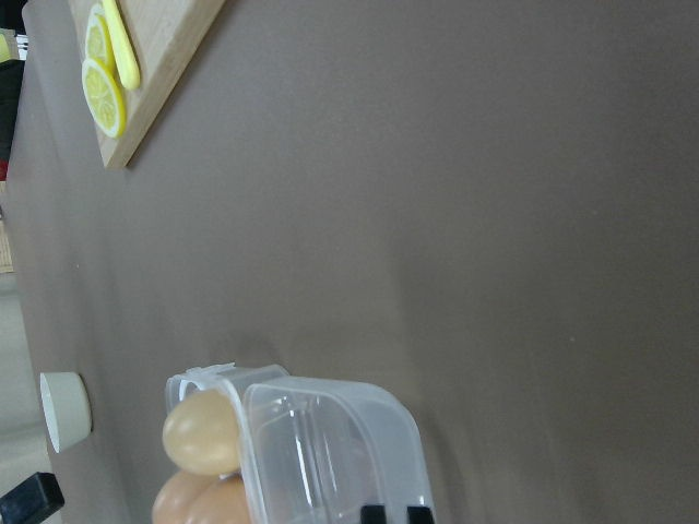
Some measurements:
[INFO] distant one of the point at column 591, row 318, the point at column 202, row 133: The point at column 202, row 133.
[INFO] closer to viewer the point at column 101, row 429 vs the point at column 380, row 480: The point at column 380, row 480.
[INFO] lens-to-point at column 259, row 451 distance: 236 mm.
